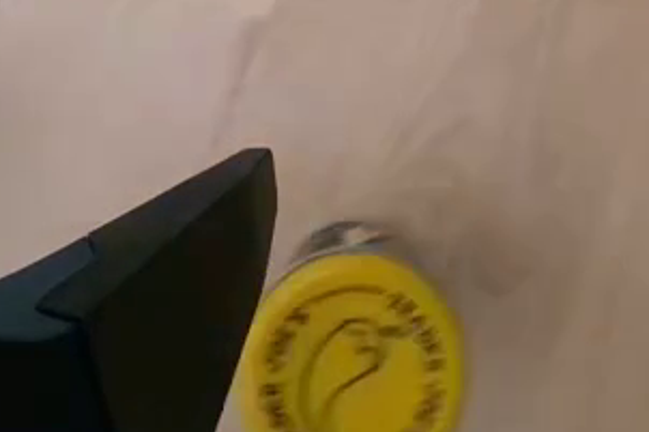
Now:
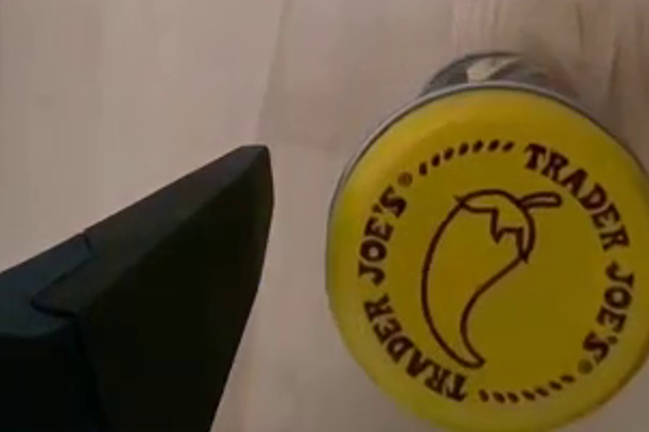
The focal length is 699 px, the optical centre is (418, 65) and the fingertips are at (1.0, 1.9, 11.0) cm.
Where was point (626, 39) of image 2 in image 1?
[467, 234]
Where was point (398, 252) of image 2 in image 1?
[294, 352]
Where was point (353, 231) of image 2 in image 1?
[268, 330]
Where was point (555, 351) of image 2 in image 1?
out of view
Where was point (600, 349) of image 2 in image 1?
out of view
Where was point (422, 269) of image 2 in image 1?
[306, 367]
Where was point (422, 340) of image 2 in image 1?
[296, 418]
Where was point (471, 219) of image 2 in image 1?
[347, 337]
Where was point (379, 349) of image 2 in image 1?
[264, 419]
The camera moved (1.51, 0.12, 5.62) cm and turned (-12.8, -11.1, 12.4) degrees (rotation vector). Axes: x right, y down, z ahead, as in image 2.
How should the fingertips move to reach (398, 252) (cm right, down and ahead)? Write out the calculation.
In image 1: (294, 352)
Lens distortion: small
Without the rotation = (294, 352) rotated by (12.8, 11.1, -12.4) degrees = (477, 186)
Shift in x = 477 - 398 = 79 px
Pixels from centre = 477 - 418 = 59 px
Depth = (focal length · move right - pixels from centre · move ahead) / shift = (699 · 1.51 - 59 · 5.62) / 79 = (1055.49 - 331.58) / 79 = 723.91 / 79 = 9.2 cm
Right of the camera = (x - centre x) · depth / focal length = (398 - 418) · 9.2 / 699 = -0.3 cm
Down from the camera = (y - centre y) · depth / focal length = (252 - 65) · 9.2 / 699 = 2.5 cm
Offset = (right, down, depth) - fingertips = (-0.3, 2.5, 9.2) - (1.0, 1.9, 11.0) = (-1.3, 0.6, -1.8) cm
Between the fingers? yes
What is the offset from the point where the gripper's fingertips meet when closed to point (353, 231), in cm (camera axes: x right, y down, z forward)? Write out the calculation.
In image 1: (268, 330)
Lens distortion: small
Without the rotation = (268, 330) rotated by (12.8, 11.1, -12.4) degrees = (449, 171)
Shift in x = 449 - 353 = 96 px
Pixels from centre = 449 - 418 = 31 px
Depth = (focal length · move right - pixels from centre · move ahead) / shift = (699 · 1.51 - 31 · 5.62) / 96 = (1055.49 - 174.22) / 96 = 881.27 / 96 = 9.2 cm
Right of the camera = (x - centre x) · depth / focal length = (353 - 418) · 9.2 / 699 = -0.9 cm
Down from the camera = (y - centre y) · depth / focal length = (231 - 65) · 9.2 / 699 = 2.2 cm
Offset = (right, down, depth) - fingertips = (-0.9, 2.2, 9.2) - (1.0, 1.9, 11.0) = (-1.9, 0.3, -1.8) cm
Between the fingers? yes
